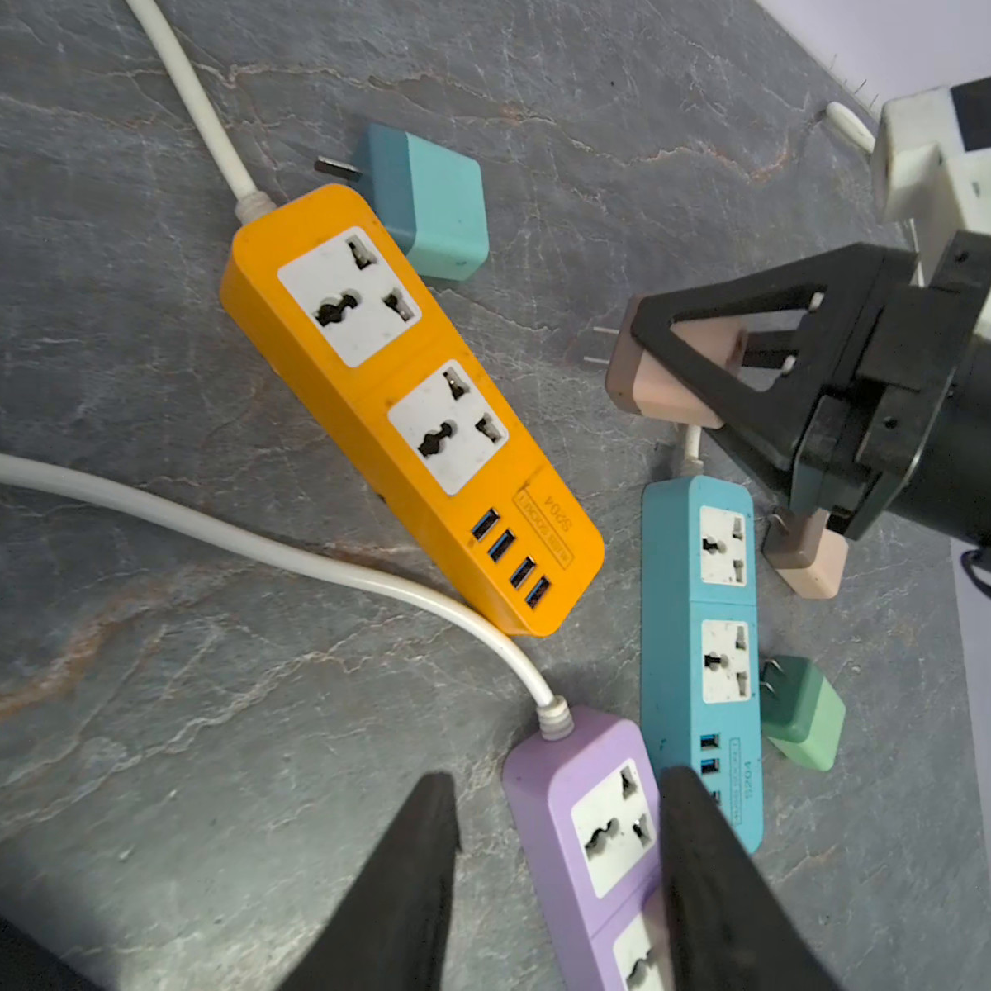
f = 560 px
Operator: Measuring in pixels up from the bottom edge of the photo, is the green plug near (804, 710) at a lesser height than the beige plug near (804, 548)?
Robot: yes
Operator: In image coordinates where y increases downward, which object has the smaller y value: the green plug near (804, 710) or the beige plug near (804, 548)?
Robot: the beige plug
